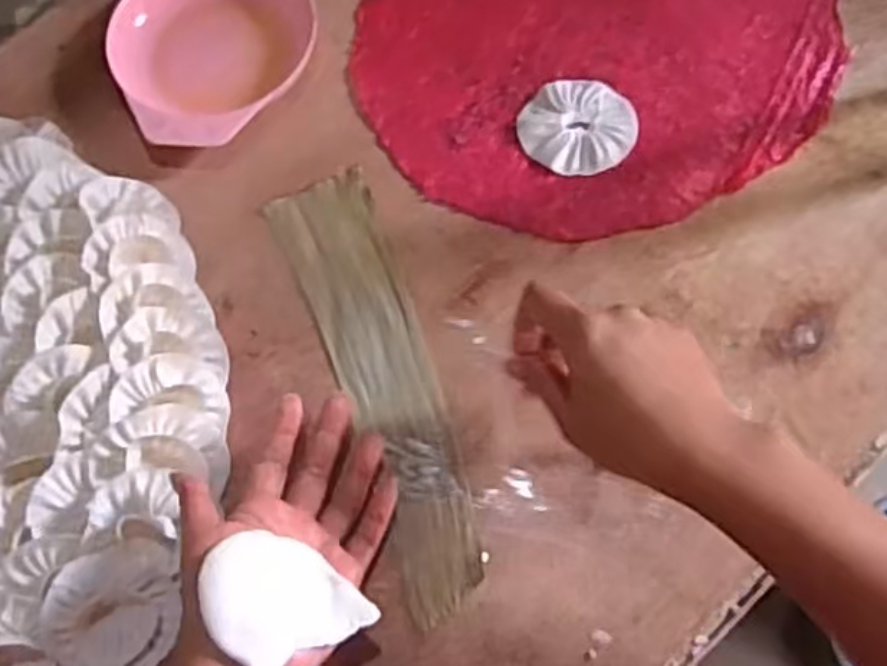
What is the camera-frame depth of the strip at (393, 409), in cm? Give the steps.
Opposite edges: (312, 184), (462, 605)
Real span across the line of sight ≈ 27.4 cm
Span in the image = √((462 − 312)² + (605 − 184)²) = 447 px
Focal length ≈ 940 px
Distance from the camera = focal length × real span / span in the image = 940 × 27.4 / 447 = 57.6 cm
